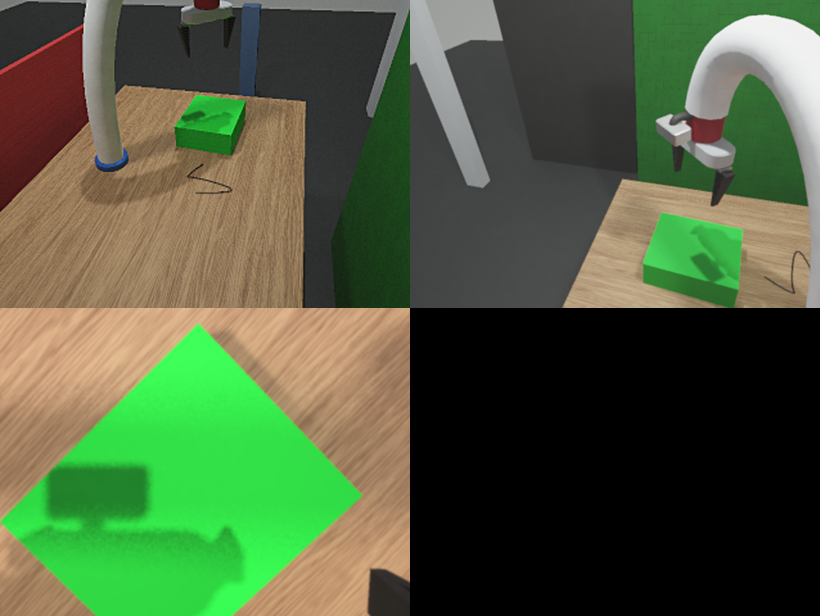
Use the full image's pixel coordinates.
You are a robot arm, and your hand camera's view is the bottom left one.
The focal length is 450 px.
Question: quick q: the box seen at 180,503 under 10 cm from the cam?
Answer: no

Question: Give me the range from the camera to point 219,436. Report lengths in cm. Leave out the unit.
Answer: 30.8

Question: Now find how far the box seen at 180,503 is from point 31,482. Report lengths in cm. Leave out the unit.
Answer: 14.5

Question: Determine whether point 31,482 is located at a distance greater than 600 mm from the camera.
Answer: no

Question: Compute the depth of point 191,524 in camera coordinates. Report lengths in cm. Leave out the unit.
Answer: 31.5

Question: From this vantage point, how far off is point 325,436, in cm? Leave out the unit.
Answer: 38.4

